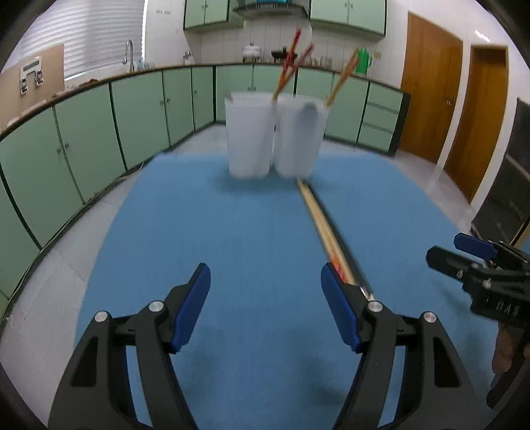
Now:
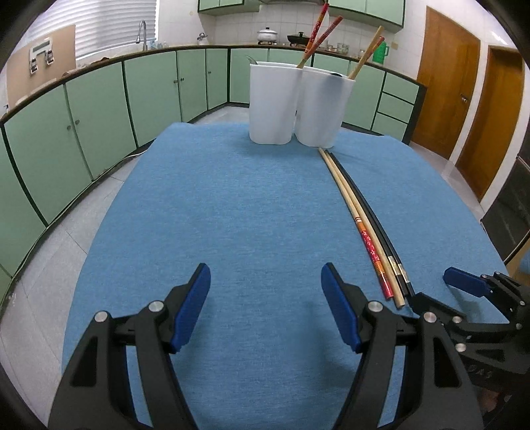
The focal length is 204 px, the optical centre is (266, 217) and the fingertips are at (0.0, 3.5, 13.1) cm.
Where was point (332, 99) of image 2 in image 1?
[307, 131]
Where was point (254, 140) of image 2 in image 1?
[233, 175]
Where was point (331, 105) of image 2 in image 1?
[307, 136]
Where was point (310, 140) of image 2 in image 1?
[289, 170]
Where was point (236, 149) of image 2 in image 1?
[217, 183]
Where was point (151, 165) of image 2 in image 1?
[140, 196]
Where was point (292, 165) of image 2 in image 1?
[271, 199]
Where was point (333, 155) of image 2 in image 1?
[311, 186]
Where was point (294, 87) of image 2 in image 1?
[269, 123]
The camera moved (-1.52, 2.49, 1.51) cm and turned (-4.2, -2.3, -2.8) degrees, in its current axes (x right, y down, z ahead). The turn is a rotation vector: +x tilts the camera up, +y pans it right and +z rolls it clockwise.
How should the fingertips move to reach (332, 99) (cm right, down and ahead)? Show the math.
Match in image 1: (307, 131)
Lens distortion: too large to triangulate
Depth by eye ≈ 23.9 cm
Right of the camera ≈ 9.2 cm
Down from the camera ≈ -16.4 cm
Offset = (right, down, depth) - fingertips = (9.2, -16.4, 23.9) - (0.0, 3.5, 13.1) = (9.2, -19.9, 10.8) cm
If I closed now, would that point be between the fingertips? no
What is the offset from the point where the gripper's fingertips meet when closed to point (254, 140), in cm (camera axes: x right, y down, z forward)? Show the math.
Match in image 1: (233, 175)
Lens distortion: too large to triangulate
Depth by eye ≈ 29.5 cm
Right of the camera ≈ -1.8 cm
Down from the camera ≈ -11.7 cm
Offset = (right, down, depth) - fingertips = (-1.8, -11.7, 29.5) - (0.0, 3.5, 13.1) = (-1.8, -15.2, 16.4) cm
If I closed now, would that point be between the fingertips? no
